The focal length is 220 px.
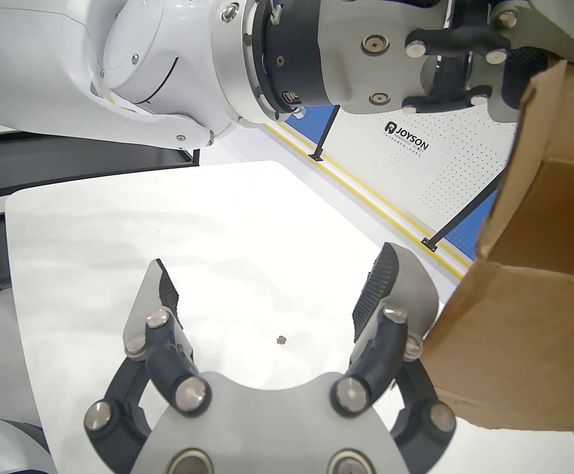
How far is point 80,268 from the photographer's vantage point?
0.269 metres

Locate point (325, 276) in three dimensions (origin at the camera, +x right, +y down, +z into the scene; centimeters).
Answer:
(8.0, 7.8, 39.5)

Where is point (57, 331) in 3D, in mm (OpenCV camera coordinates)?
(-237, 102, 216)

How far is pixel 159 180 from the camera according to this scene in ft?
1.404

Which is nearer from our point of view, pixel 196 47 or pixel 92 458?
pixel 196 47

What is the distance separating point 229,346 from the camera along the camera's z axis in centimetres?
26.7

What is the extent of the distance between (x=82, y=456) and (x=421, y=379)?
274 mm

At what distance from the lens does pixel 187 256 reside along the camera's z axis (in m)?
0.334

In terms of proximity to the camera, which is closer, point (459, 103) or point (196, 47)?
point (459, 103)

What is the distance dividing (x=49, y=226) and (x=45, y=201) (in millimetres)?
58

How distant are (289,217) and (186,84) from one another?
35.6 cm

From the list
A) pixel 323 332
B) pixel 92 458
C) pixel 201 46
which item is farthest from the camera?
pixel 323 332

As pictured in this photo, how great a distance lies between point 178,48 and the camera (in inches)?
5.08

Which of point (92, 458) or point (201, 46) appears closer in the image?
point (201, 46)

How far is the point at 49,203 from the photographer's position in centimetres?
31.4

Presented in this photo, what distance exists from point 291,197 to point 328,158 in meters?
1.874

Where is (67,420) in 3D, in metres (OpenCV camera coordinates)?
(-0.191, 0.166, 0.175)

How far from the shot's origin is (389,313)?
7.3cm

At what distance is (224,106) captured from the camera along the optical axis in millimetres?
142

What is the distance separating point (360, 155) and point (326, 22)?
2095 millimetres

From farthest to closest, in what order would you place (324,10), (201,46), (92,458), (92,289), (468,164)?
1. (468,164)
2. (92,289)
3. (92,458)
4. (201,46)
5. (324,10)

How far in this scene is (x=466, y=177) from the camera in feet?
4.866

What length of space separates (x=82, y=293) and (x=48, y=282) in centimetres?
4.2
